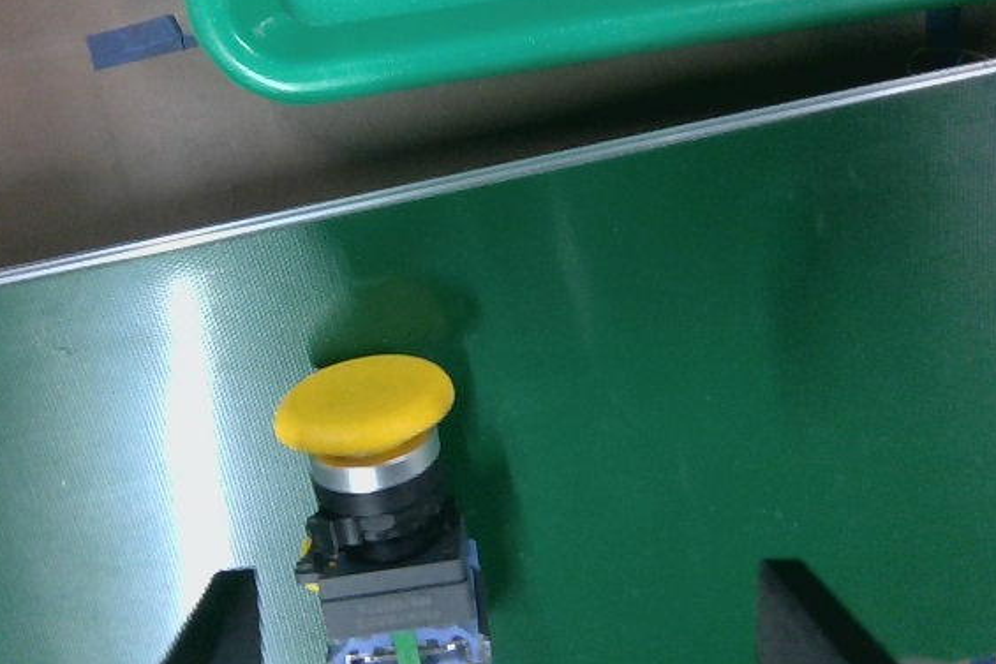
- Before I go further, how long is the yellow button @ x=365, y=405?
- 38mm
